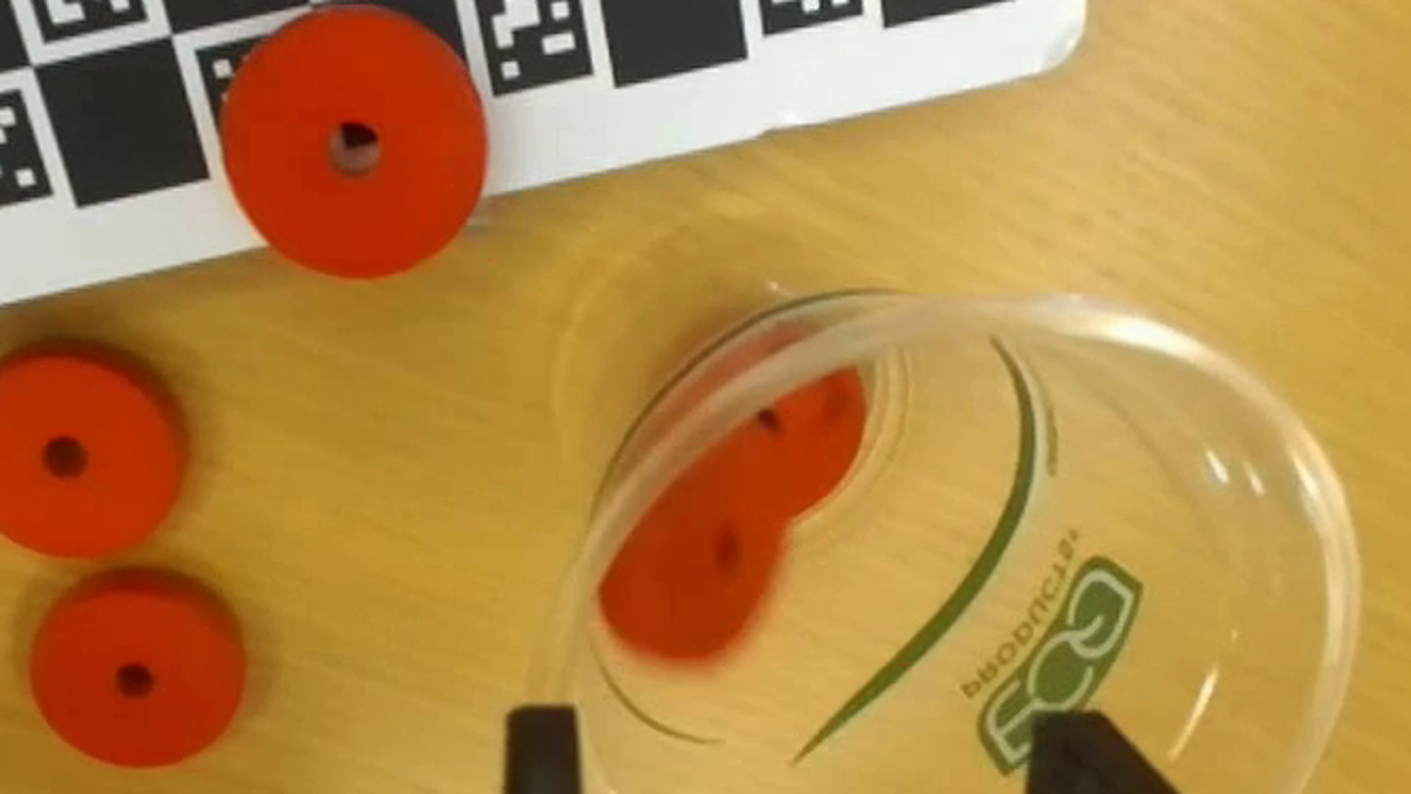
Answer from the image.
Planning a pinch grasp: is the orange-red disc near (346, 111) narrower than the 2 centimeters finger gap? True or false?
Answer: false
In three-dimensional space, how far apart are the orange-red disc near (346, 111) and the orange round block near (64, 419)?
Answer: 7.2 centimeters
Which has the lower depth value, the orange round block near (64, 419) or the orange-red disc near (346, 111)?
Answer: the orange-red disc
